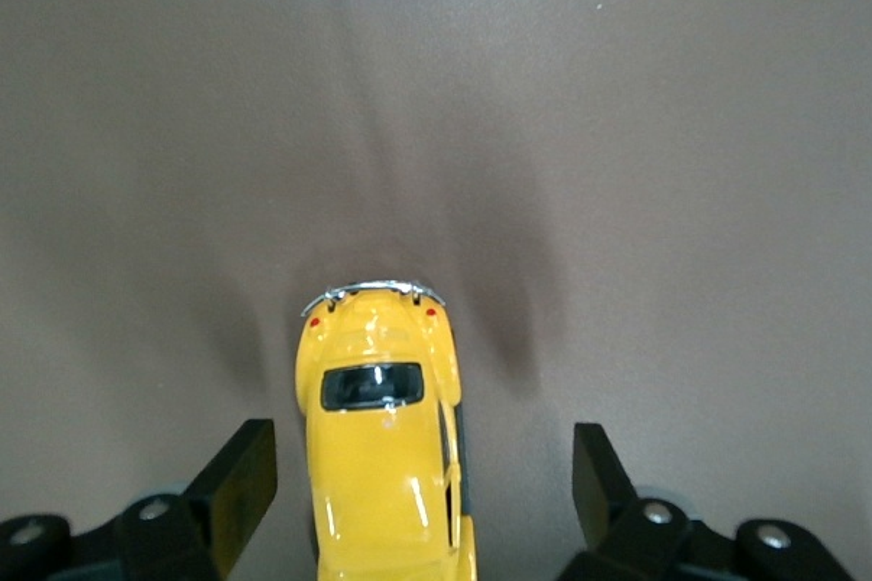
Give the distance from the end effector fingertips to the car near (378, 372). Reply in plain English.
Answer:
The distance from the fingertips to the car near (378, 372) is 32 mm.
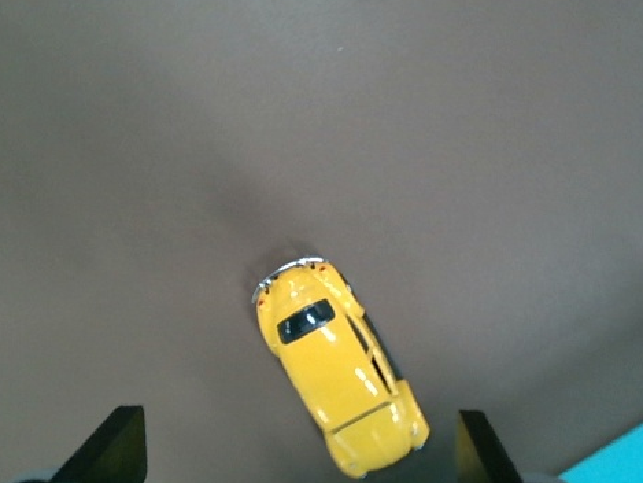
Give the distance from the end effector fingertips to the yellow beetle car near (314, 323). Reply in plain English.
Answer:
The distance from the fingertips to the yellow beetle car near (314, 323) is 73 mm.
